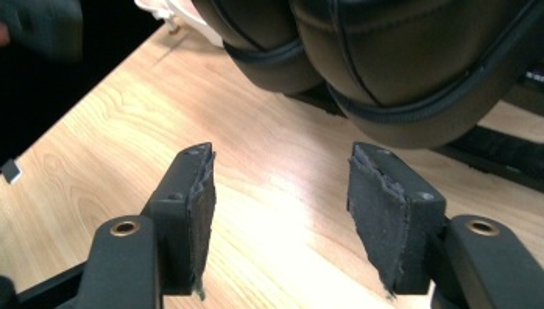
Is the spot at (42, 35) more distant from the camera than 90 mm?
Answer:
Yep
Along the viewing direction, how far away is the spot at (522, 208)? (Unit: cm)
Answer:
It's roughly 23.0 cm from the lens.
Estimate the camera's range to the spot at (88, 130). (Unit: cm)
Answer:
About 44.6 cm from the camera.
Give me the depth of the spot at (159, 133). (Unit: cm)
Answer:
Approximately 39.2 cm.
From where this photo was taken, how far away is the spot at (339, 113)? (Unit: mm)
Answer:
Close to 318 mm.
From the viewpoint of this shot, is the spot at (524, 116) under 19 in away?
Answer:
Yep
